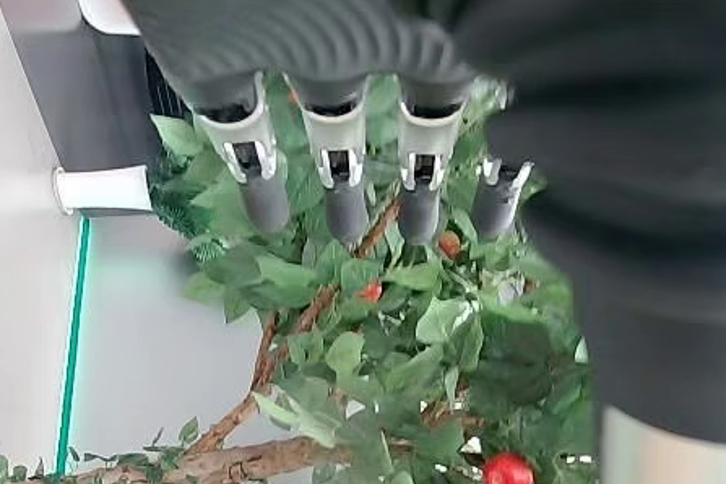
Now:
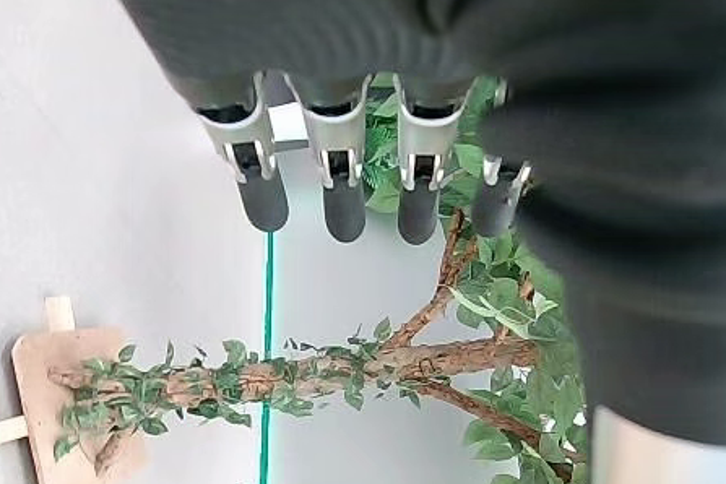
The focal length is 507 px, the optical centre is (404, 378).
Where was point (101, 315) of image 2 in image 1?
out of view
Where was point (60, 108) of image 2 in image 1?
out of view
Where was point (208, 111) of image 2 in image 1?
on the gripper
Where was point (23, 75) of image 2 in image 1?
out of view
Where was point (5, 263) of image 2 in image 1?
out of view
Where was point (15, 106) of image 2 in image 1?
out of view
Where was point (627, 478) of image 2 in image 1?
on the gripper
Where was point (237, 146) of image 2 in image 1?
on the gripper
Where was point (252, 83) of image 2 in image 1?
on the gripper
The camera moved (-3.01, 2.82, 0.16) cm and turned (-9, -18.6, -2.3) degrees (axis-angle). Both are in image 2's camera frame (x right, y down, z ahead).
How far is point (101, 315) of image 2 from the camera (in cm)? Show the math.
In image 1: out of view, so can't triangulate
Estimated depth ≈ 104.8 cm
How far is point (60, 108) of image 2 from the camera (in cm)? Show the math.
In image 1: out of view, so can't triangulate
Estimated depth ≈ 110.9 cm
